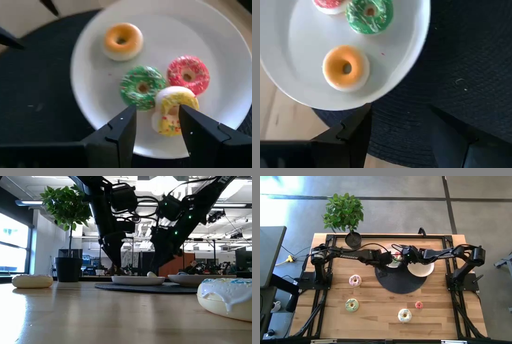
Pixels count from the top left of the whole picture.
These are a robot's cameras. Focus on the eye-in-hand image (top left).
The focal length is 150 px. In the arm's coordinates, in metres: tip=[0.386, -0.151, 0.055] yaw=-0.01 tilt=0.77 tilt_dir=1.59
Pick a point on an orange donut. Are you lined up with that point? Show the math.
Orange donut: pixel (123, 41)
Where the gripper would land if it went straight down: (157, 119)
Error right in the picture ≈ -0.039 m
Error up in the picture ≈ 0.096 m
Picture right, in the arm's axes = (cos(yaw), sin(yaw)) = (cos(-0.01), sin(-0.01)) = (1.000, -0.010)
Picture up, in the arm's axes = (-sin(yaw), cos(yaw)) = (0.010, 1.000)
Move = error right · picture right + error up · picture up = -0.039 · (1.000, -0.010) + 0.096 · (0.010, 1.000) = (-0.038, 0.096) m
Goal = tip + move = (0.386, -0.151) + (-0.038, 0.096) = (0.348, -0.055) m
Distance to move = √((-0.038)² + 0.096²) = 0.103 m
Lined up (within 0.02 m)? 0.103 ≥ 0.02, so no
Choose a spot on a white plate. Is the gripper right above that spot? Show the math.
White plate: pixel (227, 60)
Where the gripper would land if it went straight down: (157, 119)
Error right in the picture ≈ 0.084 m
Error up in the picture ≈ 0.070 m
Picture right, in the arm's axes = (cos(yaw), sin(yaw)) = (cos(-0.01), sin(-0.01)) = (1.000, -0.010)
Picture up, in the arm's axes = (-sin(yaw), cos(yaw)) = (0.010, 1.000)
Move = error right · picture right + error up · picture up = 0.084 · (1.000, -0.010) + 0.070 · (0.010, 1.000) = (0.085, 0.069) m
Goal = tip + move = (0.386, -0.151) + (0.085, 0.069) = (0.471, -0.082) m
Distance to move = √(0.085² + 0.069²) = 0.109 m
Lined up (within 0.02 m)? 0.109 ≥ 0.02, so no
